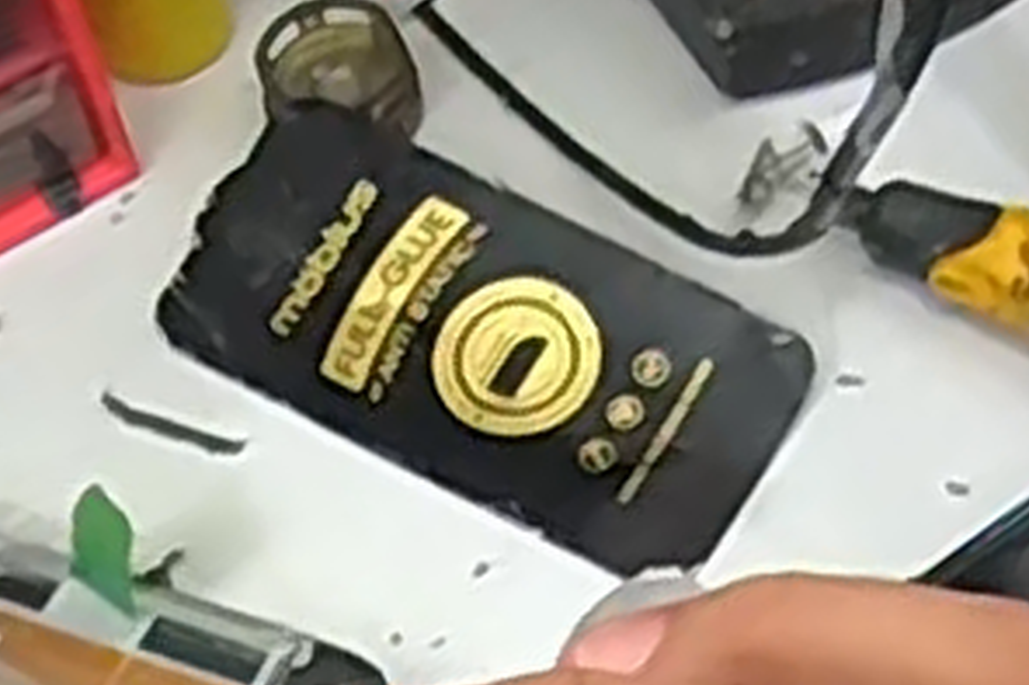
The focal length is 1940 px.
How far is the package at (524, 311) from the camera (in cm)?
43.8
